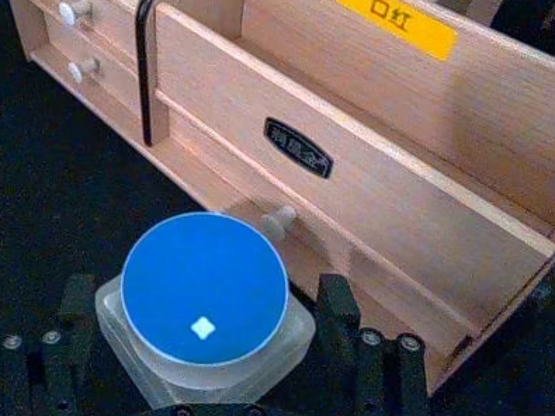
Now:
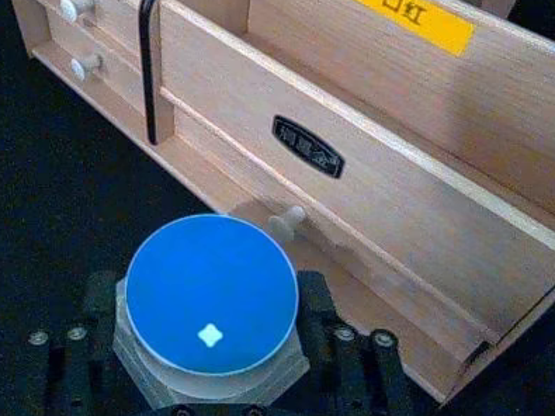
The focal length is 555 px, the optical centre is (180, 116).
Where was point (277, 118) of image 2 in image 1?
[269, 120]
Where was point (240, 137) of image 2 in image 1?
[233, 138]
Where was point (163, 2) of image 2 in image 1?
[159, 7]
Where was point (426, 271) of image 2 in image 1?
[411, 268]
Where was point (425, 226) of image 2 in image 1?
[409, 224]
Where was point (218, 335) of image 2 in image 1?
[210, 327]
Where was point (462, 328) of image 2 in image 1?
[446, 322]
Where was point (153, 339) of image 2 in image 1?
[148, 331]
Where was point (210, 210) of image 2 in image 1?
[203, 208]
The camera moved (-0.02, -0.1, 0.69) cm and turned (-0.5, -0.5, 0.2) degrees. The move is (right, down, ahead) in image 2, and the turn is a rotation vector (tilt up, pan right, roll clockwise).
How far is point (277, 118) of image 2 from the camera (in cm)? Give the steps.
Same point in image 1: (269, 120)
Lens distortion: small
With the camera's turn undone = (269, 120) rotated by (0.5, 0.5, -0.2) degrees = (274, 115)
Shift in x = 274 − 277 = -3 px, too small to triangulate
Estimated depth ≈ 19.9 cm
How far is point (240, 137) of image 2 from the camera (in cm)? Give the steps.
Same point in image 1: (233, 138)
Lens distortion: small
With the camera's turn undone = (233, 138) rotated by (0.5, 0.5, -0.2) degrees = (238, 133)
Shift in y = 133 − 137 = -4 px, too small to triangulate
Estimated depth ≈ 22.3 cm
